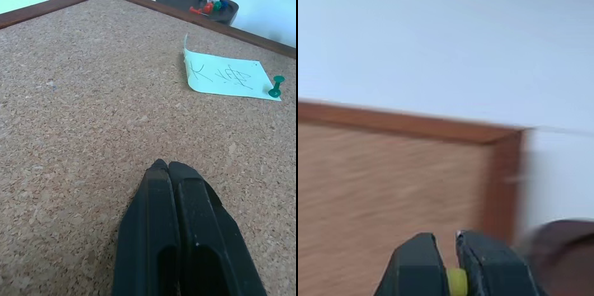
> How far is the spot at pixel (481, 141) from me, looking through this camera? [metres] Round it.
roughly 0.24 meters
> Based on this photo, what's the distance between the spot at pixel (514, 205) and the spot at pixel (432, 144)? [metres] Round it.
roughly 0.06 meters
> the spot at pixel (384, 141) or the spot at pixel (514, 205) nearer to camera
the spot at pixel (514, 205)
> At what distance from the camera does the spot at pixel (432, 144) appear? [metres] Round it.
roughly 0.24 meters
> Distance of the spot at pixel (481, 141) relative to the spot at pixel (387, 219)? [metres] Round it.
roughly 0.07 meters
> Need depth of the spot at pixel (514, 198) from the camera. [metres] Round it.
roughly 0.21 meters
